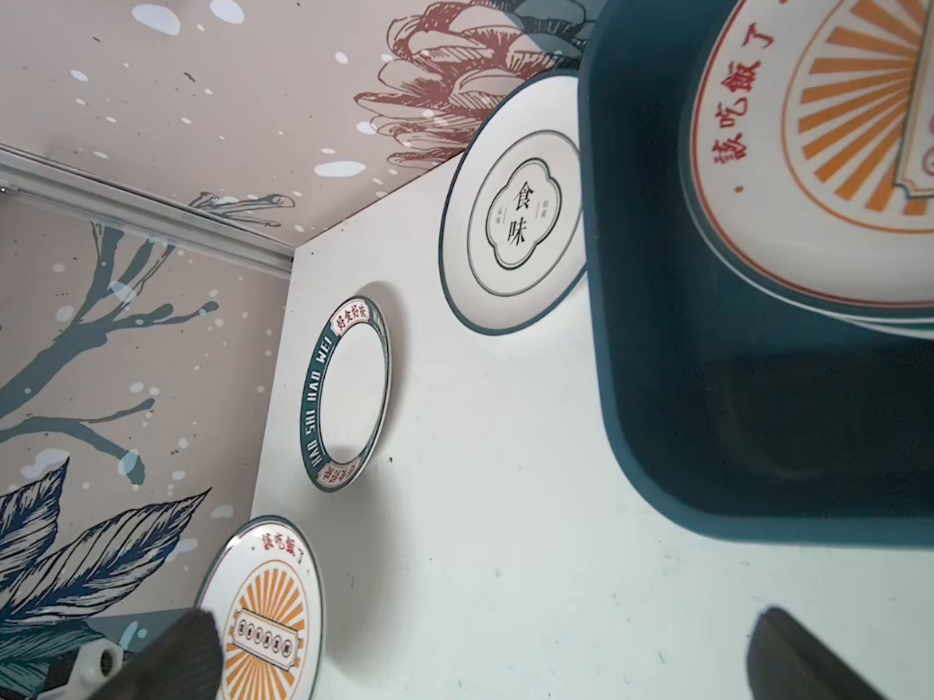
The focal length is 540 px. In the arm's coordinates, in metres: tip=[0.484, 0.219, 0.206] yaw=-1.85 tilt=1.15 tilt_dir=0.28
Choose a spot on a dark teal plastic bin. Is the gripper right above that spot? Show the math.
Dark teal plastic bin: at (716, 397)
Where the gripper would land: (851, 603)
Error right in the picture ≈ -0.029 m
Error up in the picture ≈ 0.080 m
Picture right, in the arm's axes = (cos(yaw), sin(yaw)) = (cos(-1.85), sin(-1.85)) = (-0.276, -0.961)
Picture up, in the arm's axes = (-sin(yaw), cos(yaw)) = (0.961, -0.276)
Move = error right × picture right + error up × picture up = -0.029 × (-0.276, -0.961) + 0.080 × (0.961, -0.276) = (0.085, 0.006) m
Target = tip + move = (0.484, 0.219) + (0.085, 0.006) = (0.569, 0.225) m
Length of the move = √(0.085² + 0.006²) = 0.085 m
Lined up (within 0.02 m)? 0.085 ≥ 0.02, so no
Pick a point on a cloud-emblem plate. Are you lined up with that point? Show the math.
Cloud-emblem plate: at (514, 205)
Where the gripper would land: (851, 603)
Error right in the picture ≈ -0.156 m
Error up in the picture ≈ 0.249 m
Picture right, in the arm's axes = (cos(yaw), sin(yaw)) = (cos(-1.85), sin(-1.85)) = (-0.276, -0.961)
Picture up, in the arm's axes = (-sin(yaw), cos(yaw)) = (0.961, -0.276)
Move = error right × picture right + error up × picture up = -0.156 × (-0.276, -0.961) + 0.249 × (0.961, -0.276) = (0.282, 0.081) m
Target = tip + move = (0.484, 0.219) + (0.282, 0.081) = (0.766, 0.300) m
Length of the move = √(0.282² + 0.081²) = 0.293 m
Lined up (within 0.02 m)? 0.293 ≥ 0.02, so no
